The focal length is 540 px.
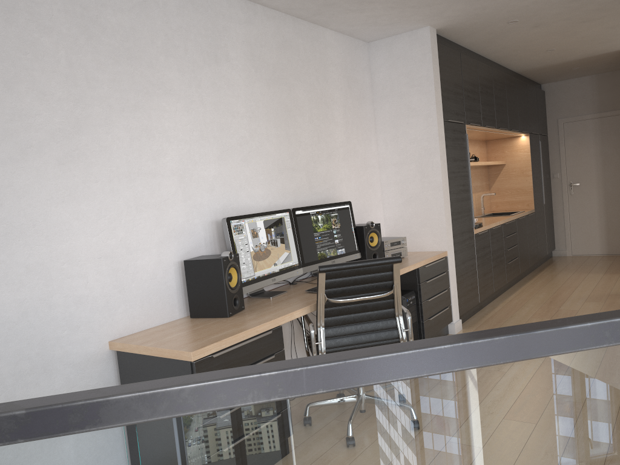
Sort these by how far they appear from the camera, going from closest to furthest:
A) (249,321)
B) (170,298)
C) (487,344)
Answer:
(487,344), (249,321), (170,298)

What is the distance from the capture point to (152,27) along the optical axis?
2.94 meters

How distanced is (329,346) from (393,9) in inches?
103

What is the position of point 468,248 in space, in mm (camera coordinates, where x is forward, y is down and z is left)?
(5191, 155, -1531)

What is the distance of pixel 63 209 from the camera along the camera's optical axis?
2479 millimetres

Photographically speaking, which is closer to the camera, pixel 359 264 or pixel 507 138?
pixel 359 264

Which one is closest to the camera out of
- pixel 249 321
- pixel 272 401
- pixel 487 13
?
pixel 272 401

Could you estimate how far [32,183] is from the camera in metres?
2.37

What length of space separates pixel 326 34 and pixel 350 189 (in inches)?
50.7

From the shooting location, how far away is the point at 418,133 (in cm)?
477

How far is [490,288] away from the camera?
569cm

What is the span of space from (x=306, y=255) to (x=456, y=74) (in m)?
2.54

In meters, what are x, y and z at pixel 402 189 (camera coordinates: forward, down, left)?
(4.92, -0.40, -0.85)

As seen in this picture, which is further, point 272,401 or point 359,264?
point 359,264

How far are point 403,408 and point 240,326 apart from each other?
1.84 meters

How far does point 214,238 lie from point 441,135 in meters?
2.44

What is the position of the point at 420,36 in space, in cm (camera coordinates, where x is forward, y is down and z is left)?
(466, -170, -96)

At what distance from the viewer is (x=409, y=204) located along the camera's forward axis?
4.90 meters

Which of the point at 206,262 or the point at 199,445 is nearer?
the point at 199,445

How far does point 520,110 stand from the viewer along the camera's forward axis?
23.1 feet

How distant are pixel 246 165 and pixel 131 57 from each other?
3.28 ft

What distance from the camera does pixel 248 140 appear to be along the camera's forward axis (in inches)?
140

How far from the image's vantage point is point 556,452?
3.20 feet
